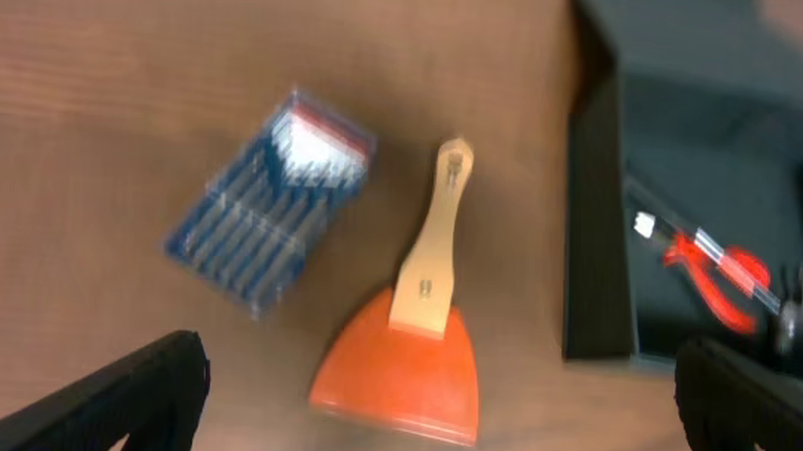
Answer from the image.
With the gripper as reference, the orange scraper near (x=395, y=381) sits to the left.
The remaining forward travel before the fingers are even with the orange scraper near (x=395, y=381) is 12.7 centimeters.
